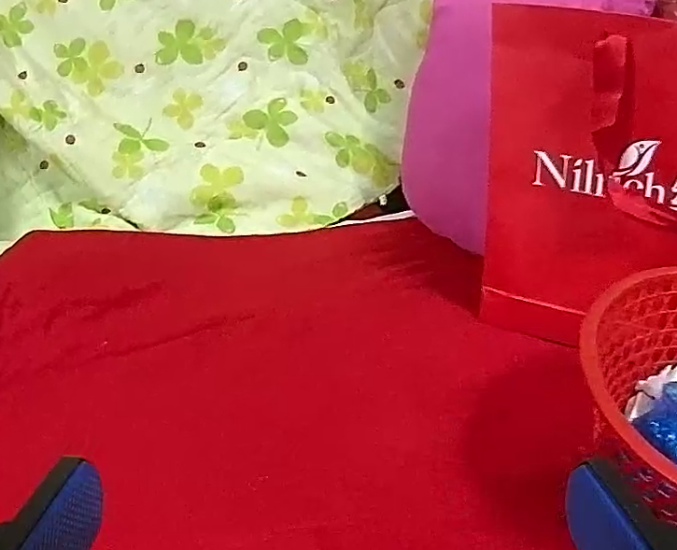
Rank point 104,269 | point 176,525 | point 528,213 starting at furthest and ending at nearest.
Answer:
point 104,269 → point 528,213 → point 176,525

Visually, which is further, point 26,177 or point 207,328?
point 26,177

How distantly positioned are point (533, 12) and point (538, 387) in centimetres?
34.2

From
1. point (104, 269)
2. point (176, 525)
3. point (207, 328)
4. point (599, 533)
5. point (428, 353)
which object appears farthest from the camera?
point (104, 269)

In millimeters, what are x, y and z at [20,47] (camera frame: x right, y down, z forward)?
(-611, -447, 922)

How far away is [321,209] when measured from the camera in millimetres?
1004

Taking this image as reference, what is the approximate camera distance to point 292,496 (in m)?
0.44

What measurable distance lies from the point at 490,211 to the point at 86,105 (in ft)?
2.57

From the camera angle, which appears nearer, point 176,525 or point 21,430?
point 176,525

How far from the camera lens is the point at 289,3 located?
40.10 inches

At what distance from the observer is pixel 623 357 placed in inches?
16.19

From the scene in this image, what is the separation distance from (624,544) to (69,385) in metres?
0.64

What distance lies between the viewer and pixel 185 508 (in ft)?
1.43

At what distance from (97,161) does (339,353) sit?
1.995 ft

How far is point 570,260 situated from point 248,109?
0.71 m

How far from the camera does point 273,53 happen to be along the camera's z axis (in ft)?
3.42

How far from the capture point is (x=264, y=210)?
3.237 ft

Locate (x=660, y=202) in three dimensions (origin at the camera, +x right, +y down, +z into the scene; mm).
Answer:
(287, -67, 451)

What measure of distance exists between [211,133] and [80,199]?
27.8 cm

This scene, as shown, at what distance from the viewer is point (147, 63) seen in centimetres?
99.7

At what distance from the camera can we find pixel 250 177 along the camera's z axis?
0.99m

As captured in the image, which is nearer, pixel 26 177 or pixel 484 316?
pixel 484 316

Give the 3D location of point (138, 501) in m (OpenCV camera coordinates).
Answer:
(-0.172, 0.194, 0.445)
